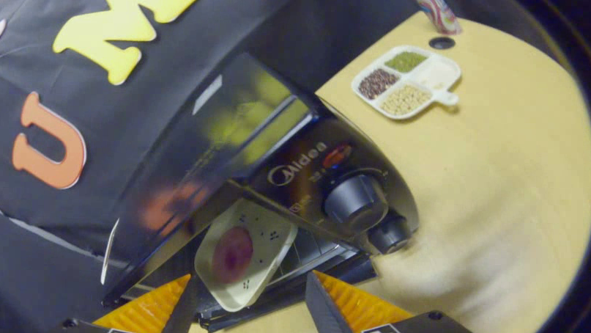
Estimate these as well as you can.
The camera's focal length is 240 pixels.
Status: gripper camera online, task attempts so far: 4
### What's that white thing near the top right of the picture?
A divided dish holding what look like beans or grains

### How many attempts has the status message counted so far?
The status message counts 4 attempts so far.

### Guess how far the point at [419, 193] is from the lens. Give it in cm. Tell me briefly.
The camera is separated from the point at [419, 193] by 23.7 centimeters.

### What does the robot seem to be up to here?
It seems to be putting a dish with a pinkish-purple item into the oven or taking it out.

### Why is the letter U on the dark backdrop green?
It's orange, not green.

